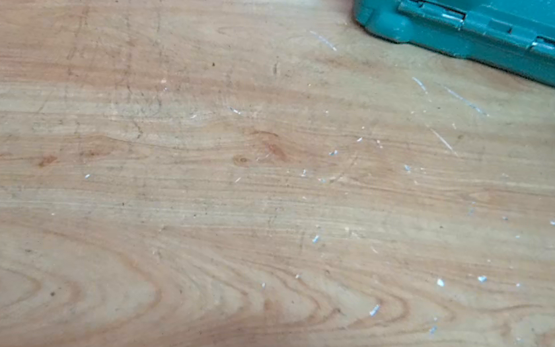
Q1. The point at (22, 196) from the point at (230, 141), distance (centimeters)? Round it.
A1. Approx. 11cm.

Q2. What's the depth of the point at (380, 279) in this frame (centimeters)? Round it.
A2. Approx. 19cm.

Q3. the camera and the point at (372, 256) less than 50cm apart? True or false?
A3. True.

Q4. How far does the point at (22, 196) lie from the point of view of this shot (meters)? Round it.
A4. Approx. 0.19m.

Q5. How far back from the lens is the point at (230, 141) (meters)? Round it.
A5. Approx. 0.23m.

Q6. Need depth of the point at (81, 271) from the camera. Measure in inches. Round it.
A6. Approx. 7in.

